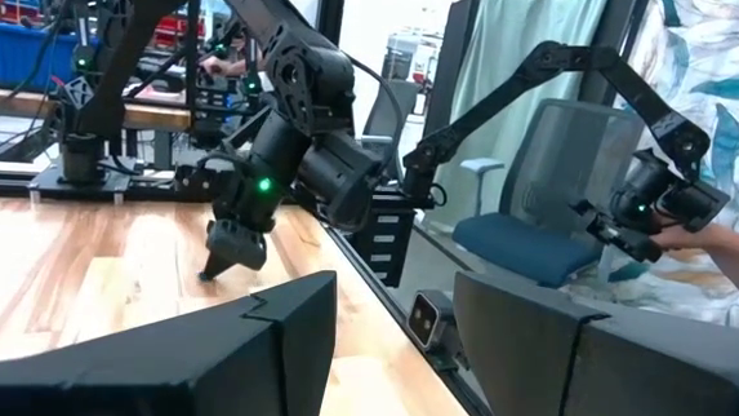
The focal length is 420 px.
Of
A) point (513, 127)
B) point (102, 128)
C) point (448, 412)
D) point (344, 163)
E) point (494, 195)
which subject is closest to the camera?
point (448, 412)

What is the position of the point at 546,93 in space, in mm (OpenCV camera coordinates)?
(1014, -655, 2425)

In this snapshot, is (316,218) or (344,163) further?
(316,218)

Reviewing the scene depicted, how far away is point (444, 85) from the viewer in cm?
329.1

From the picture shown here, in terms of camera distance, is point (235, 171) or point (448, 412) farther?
point (235, 171)

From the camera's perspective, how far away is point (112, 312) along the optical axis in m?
0.397

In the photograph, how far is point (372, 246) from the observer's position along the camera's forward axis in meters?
0.871

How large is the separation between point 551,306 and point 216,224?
424 millimetres

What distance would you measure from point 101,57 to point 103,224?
9.26 inches

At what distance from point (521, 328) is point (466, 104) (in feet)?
10.469

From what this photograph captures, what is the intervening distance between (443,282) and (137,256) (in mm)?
2063

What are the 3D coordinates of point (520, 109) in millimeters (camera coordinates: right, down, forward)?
(939, -614, 2631)

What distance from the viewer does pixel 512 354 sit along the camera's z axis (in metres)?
0.079

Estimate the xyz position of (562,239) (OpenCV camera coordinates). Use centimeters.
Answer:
(85.9, 14.1, 186.0)

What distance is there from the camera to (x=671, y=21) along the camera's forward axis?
178.4 cm

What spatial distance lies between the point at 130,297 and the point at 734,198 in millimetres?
2014

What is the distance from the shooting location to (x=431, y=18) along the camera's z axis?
11.439 feet

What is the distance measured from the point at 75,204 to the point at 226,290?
1.087ft

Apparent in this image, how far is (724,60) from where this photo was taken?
163.3 cm

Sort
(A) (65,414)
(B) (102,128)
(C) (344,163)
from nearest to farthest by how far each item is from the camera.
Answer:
(A) (65,414), (C) (344,163), (B) (102,128)

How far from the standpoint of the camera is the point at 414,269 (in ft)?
8.178

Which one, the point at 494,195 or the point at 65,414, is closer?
the point at 65,414

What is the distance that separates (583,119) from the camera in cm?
188.5
